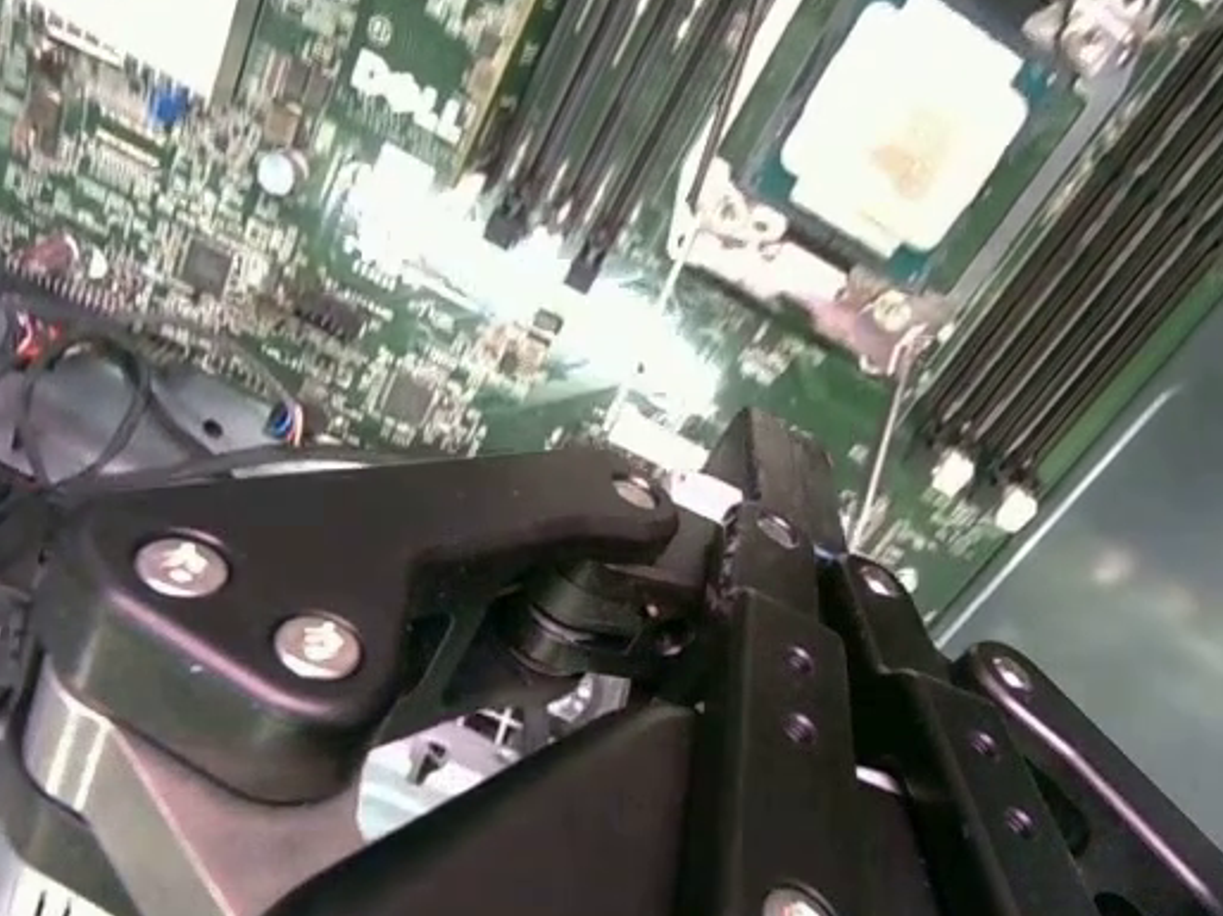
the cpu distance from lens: 20.6 cm
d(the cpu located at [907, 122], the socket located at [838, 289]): 4.0 cm
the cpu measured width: 4.3 cm
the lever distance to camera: 25.2 cm
